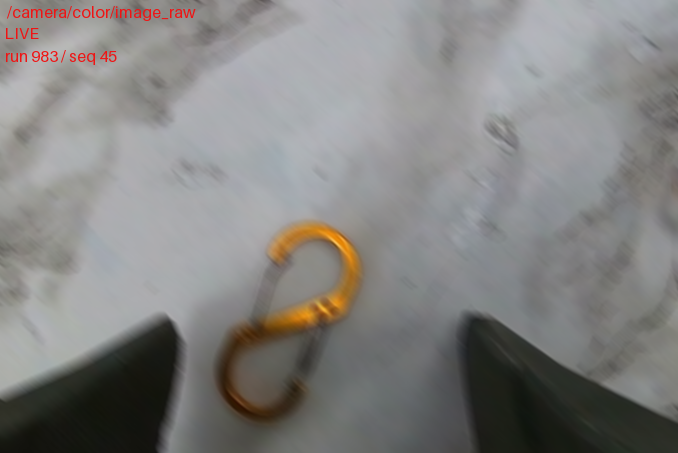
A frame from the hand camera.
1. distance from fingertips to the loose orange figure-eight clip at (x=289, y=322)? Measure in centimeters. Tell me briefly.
0.9 centimeters, roughly.
